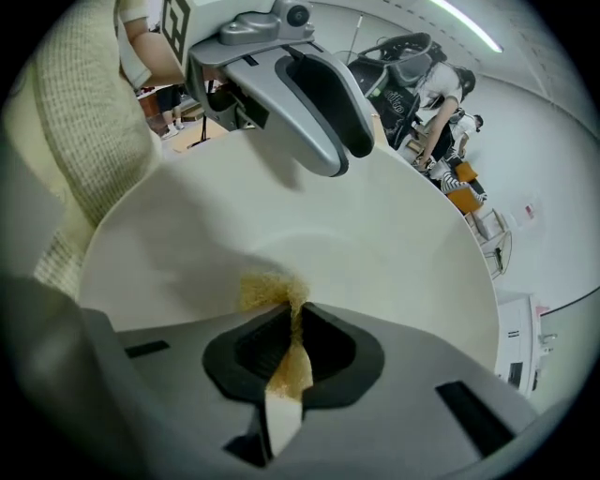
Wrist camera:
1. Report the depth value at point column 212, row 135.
The distance between the lens and point column 212, row 135 is 0.796 m.
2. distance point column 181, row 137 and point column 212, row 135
The straight-line distance between point column 181, row 137 and point column 212, row 135 is 0.269 m.
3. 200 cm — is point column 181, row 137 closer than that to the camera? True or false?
True.
